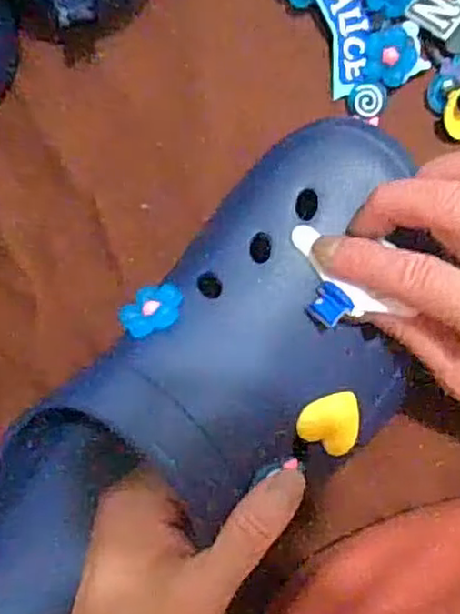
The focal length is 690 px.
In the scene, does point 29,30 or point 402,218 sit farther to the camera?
point 29,30

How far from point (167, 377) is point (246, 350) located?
0.109 feet

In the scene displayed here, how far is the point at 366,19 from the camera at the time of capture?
0.330 meters

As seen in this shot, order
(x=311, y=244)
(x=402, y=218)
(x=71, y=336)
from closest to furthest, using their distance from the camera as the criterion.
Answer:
(x=402, y=218), (x=311, y=244), (x=71, y=336)

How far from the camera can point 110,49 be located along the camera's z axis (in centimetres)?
34.9

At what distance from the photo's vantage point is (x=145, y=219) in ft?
1.174

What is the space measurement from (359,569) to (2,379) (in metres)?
0.200

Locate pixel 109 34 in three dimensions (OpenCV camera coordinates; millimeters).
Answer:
(-56, -128, 350)

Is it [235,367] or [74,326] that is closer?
[235,367]

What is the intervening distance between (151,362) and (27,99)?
0.164 m

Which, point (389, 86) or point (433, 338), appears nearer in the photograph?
point (433, 338)

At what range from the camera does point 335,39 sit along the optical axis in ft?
1.103

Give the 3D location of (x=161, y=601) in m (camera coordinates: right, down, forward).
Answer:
(-0.025, 0.107, 0.244)

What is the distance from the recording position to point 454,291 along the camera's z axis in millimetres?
233

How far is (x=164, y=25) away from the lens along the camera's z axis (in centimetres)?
34.8

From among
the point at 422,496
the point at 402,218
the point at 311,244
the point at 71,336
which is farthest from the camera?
the point at 71,336

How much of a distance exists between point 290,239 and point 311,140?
43 mm

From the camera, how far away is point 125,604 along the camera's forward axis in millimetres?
248

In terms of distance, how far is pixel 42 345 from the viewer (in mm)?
359

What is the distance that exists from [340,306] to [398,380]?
0.054 m

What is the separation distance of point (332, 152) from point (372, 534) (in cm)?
17.4

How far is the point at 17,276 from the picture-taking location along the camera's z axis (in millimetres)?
361

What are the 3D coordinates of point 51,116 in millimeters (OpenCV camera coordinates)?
(-84, -90, 352)
